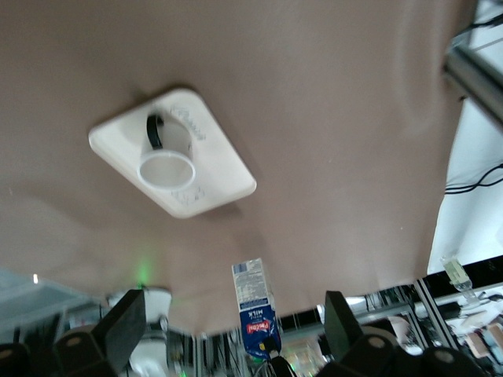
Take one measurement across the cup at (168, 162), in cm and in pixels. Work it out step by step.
Physical size ≈ 12.3 cm
Edges: (163, 189), (176, 120)
Apparent size = √((176 − 163)² + (189 − 120)²) = 70 px
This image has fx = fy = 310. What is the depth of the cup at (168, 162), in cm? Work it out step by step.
Distance from the camera = focal length × physical size / apparent size = 310 × 12.3 / 70 = 54.5 cm
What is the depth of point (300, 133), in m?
0.600
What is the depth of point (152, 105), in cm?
50.1
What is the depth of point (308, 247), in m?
0.999
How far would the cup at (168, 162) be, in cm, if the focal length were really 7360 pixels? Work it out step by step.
Distance from the camera = focal length × physical size / apparent size = 7360 × 12.3 / 70 = 1293.3 cm
